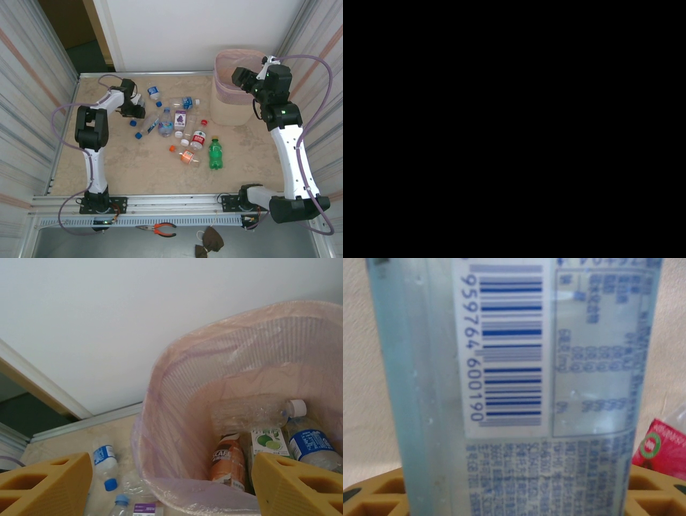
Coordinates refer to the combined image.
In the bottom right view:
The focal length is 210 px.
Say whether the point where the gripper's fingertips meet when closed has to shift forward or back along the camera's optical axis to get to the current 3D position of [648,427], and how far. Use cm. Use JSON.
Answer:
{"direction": "forward", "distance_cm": 1.9}

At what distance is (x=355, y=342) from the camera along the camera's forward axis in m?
0.08

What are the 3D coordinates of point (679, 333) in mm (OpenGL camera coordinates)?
(82, 26, -101)

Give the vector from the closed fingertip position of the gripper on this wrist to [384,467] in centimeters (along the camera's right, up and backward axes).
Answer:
(-6.2, -0.5, -0.5)

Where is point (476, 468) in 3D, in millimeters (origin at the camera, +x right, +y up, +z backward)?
(-8, -18, -46)

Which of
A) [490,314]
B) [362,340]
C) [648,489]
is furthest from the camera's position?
[362,340]

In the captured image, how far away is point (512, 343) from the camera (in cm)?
4.3

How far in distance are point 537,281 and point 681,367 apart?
10.6 centimetres

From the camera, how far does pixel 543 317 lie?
0.04 m

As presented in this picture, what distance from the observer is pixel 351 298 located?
3.17 inches

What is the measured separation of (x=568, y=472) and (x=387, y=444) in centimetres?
8.7

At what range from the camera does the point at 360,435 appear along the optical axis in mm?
94

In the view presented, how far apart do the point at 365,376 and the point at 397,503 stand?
57 millimetres

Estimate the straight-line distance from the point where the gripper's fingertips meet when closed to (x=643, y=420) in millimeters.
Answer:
73

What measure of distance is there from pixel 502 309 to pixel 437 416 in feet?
0.09

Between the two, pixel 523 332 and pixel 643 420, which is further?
pixel 643 420

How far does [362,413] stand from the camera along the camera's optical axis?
9.2 centimetres

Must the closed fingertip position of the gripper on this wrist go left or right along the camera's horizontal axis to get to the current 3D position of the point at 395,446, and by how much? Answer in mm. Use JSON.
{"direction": "left", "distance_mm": 56}

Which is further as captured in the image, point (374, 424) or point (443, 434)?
point (374, 424)

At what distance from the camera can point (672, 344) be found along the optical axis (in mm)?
102

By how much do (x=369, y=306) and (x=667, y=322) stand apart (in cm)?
13.2

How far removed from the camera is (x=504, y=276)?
4.0cm

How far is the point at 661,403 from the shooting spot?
0.11m

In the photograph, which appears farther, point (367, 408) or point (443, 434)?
point (367, 408)

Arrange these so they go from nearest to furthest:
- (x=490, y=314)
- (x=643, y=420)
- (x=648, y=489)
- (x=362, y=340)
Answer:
(x=490, y=314) → (x=648, y=489) → (x=362, y=340) → (x=643, y=420)

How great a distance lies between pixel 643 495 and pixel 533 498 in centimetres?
3.3

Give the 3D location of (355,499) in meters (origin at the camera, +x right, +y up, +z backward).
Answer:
(-0.045, -0.032, -0.059)
